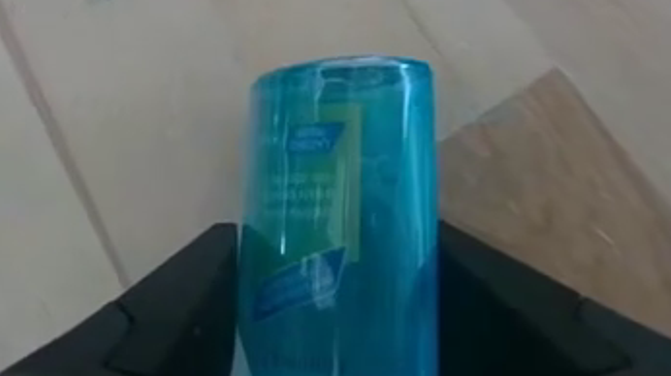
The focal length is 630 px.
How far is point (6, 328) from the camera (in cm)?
10.9
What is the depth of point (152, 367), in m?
0.059
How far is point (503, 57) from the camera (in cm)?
10.2
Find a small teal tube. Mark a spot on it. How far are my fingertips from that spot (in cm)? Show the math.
Where the fingertips would meet: at (336, 245), depth ≈ 11.0 cm
Small teal tube: at (336, 227), depth ≈ 8.5 cm
Forward = object depth - fingertip depth = 8.5 - 11.0 = -2.5 cm
Right of the fingertips ≈ -0.2 cm
Down from the fingertips ≈ -0.7 cm
Total distance = √(forward² + right² + down²) = √((-2.5)² + (-0.2)² + (-0.7)²) = 2.6 cm
